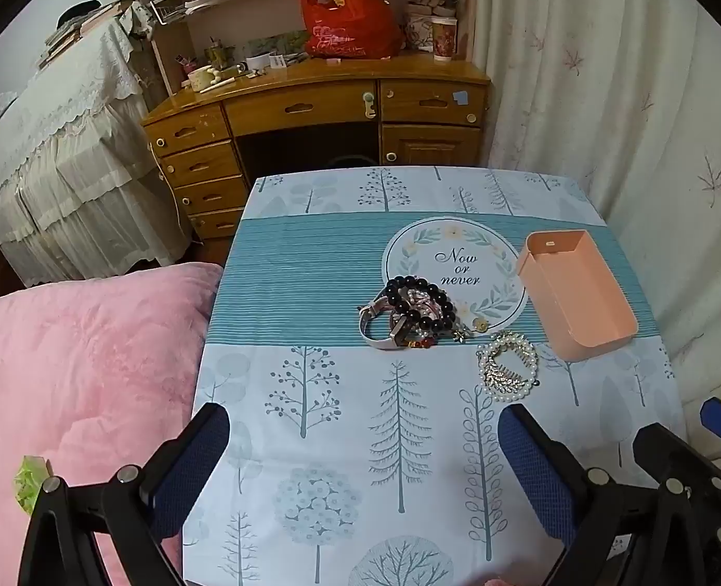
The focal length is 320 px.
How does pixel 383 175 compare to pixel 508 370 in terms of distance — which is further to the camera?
pixel 383 175

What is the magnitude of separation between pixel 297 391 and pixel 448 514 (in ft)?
0.676

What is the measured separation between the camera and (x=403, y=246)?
0.443 m

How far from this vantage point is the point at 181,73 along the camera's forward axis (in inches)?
37.34

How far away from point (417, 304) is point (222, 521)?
1.086ft

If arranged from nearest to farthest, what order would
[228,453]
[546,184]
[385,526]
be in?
[385,526] < [228,453] < [546,184]

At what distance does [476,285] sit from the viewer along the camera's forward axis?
39.8 cm

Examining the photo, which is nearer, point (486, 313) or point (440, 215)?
point (486, 313)

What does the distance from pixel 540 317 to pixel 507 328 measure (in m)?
0.051

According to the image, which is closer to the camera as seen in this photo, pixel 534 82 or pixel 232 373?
pixel 232 373

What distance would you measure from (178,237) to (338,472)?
51.55 inches

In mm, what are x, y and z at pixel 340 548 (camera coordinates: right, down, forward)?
(-20, 242, 233)

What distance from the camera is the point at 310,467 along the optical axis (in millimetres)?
283

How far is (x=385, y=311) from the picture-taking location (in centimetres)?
38.4

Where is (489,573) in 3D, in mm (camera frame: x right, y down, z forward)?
(128, 270, 201)

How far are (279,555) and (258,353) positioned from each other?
232mm

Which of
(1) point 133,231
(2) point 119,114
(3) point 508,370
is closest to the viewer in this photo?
(3) point 508,370

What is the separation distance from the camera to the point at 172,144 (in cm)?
91.5

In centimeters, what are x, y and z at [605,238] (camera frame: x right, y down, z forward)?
(43.5, -10.5, 44.1)

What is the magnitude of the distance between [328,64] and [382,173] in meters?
0.657

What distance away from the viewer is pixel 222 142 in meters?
0.943

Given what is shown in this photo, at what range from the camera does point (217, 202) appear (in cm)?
115.3

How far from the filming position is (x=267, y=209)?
513 mm
